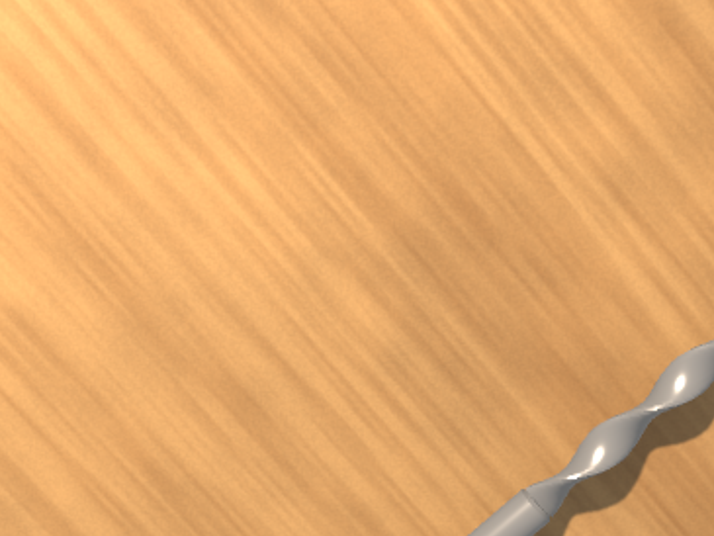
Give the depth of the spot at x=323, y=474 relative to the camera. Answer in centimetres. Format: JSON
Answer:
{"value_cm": 26.6}
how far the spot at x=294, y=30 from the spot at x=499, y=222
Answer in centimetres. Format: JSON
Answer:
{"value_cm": 6.0}
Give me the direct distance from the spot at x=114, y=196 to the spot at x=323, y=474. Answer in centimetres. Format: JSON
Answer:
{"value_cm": 7.9}
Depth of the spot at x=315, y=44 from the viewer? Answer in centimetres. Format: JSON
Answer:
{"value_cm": 24.5}
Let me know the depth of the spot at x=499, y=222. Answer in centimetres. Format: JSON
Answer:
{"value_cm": 25.5}
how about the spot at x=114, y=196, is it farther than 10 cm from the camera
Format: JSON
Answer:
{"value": true}
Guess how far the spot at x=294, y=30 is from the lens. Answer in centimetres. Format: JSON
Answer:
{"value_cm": 24.4}
